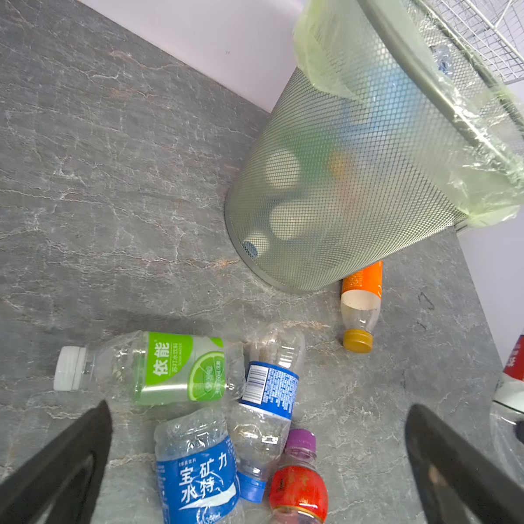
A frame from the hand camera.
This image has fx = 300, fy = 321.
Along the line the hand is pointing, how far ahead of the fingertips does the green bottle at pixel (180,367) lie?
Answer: Roughly 13.3 centimetres.
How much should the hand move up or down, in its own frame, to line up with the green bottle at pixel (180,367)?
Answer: You'd move 11.1 centimetres down.
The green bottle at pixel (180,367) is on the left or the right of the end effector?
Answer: Left, I think.
